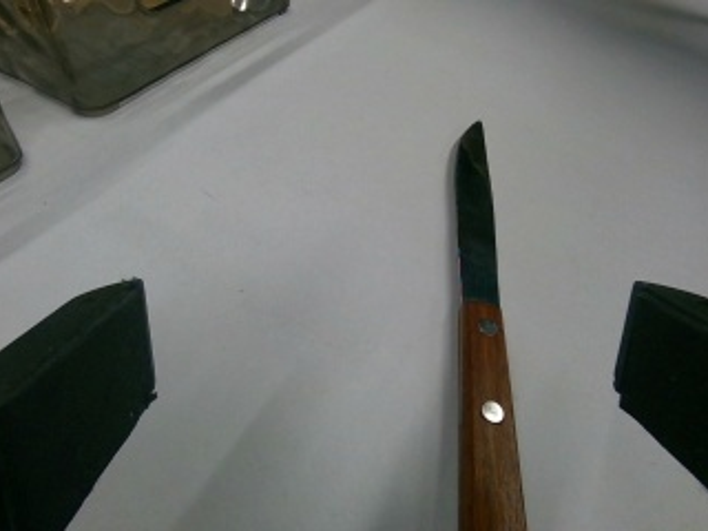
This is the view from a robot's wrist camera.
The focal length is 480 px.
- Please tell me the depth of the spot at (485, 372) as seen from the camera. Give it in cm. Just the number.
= 13.6
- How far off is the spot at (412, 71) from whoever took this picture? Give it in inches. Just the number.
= 10.2
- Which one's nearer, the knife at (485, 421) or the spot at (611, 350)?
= knife at (485, 421)
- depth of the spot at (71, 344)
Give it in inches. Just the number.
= 2.6
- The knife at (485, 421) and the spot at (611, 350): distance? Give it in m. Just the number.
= 0.063
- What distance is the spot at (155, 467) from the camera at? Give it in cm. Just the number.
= 11.7
